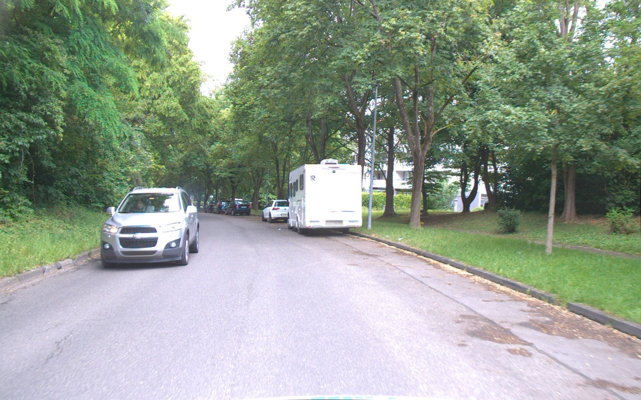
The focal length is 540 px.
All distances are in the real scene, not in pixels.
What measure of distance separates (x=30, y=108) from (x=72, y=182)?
4085mm

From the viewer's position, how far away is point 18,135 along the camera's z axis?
493 inches

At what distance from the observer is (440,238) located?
56.5ft

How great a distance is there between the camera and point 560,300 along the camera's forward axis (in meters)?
7.82

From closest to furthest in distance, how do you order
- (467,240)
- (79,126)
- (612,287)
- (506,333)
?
(506,333), (612,287), (467,240), (79,126)

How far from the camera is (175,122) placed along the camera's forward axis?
40.2 m

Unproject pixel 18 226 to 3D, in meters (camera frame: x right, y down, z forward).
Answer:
(-7.66, 0.71, 13.45)

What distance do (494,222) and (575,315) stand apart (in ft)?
75.5

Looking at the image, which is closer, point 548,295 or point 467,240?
point 548,295

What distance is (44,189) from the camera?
16.3 m

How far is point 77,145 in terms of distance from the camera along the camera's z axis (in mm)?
15356

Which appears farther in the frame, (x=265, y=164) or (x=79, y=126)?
(x=265, y=164)

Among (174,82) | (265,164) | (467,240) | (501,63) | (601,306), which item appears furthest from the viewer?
(265,164)

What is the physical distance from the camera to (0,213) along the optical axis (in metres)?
13.3

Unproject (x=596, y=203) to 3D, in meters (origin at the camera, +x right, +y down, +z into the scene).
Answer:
(12.81, 0.31, 25.49)

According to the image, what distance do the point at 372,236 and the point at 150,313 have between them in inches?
533

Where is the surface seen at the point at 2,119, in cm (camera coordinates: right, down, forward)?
(-744, -170, 1241)

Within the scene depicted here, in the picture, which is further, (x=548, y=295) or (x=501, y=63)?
(x=501, y=63)

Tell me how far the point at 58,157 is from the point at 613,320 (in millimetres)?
15165

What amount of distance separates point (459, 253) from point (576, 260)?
2998 mm

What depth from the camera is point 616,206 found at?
20.4m

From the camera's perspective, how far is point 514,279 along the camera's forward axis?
9.53 meters

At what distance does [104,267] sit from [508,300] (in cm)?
871
